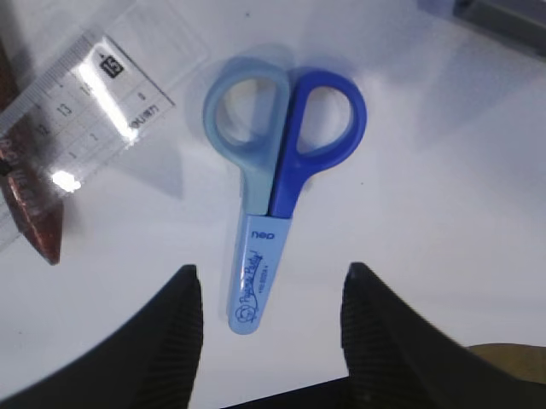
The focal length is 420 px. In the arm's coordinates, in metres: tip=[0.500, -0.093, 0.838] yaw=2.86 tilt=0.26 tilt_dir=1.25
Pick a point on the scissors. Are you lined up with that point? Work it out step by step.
Scissors: at (275, 170)
Going straight down, the gripper lands at: (269, 196)
Offset right in the image ≈ 0.003 m
Offset up in the image ≈ 0.008 m
Image right, in the arm's axes = (cos(yaw), sin(yaw)) = (cos(2.86), sin(2.86)) = (-0.961, 0.278)
Image up, in the arm's axes = (-sin(yaw), cos(yaw)) = (-0.278, -0.961)
Move = offset right × image right + offset up × image up = 0.003 × (-0.961, 0.278) + 0.008 × (-0.278, -0.961) = (-0.005, -0.007) m
New position = tip + move = (0.500, -0.093) + (-0.005, -0.007) = (0.495, -0.100) m
Distance to move = √((-0.005)² + (-0.007)²) = 0.009 m
Lined up (within 0.02 m)? 0.009 < 0.02, so yes
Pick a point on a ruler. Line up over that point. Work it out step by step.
Ruler: at (91, 106)
Going straight down, the gripper lands at: (269, 196)
Offset right in the image ≈ -0.050 m
Offset up in the image ≈ 0.037 m
Image right, in the arm's axes = (cos(yaw), sin(yaw)) = (cos(2.86), sin(2.86)) = (-0.961, 0.278)
Image up, in the arm's axes = (-sin(yaw), cos(yaw)) = (-0.278, -0.961)
Move = offset right × image right + offset up × image up = -0.050 × (-0.961, 0.278) + 0.037 × (-0.278, -0.961) = (0.038, -0.049) m
New position = tip + move = (0.500, -0.093) + (0.038, -0.049) = (0.538, -0.142) m
Distance to move = √(0.038² + (-0.049)²) = 0.062 m
Lined up already (within 0.02 m)? 0.062 ≥ 0.02, so no
